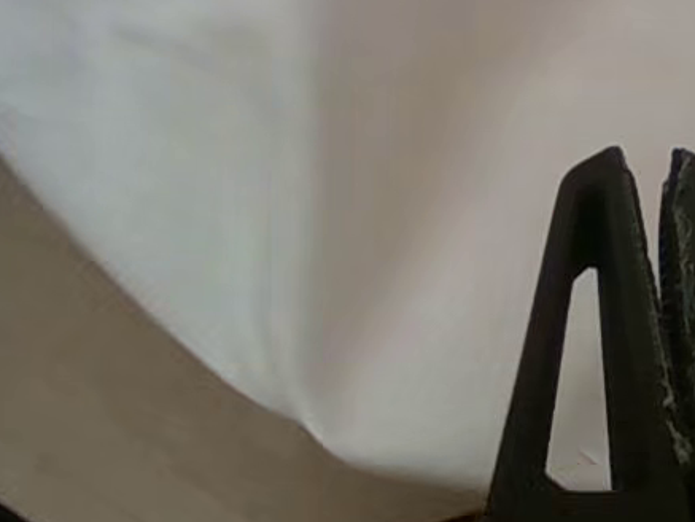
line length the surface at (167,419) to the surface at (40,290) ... 23.3 centimeters
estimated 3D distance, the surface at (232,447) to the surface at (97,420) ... 17.2 centimeters
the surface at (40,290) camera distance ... 126.4 centimeters
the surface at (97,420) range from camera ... 119.2 centimeters
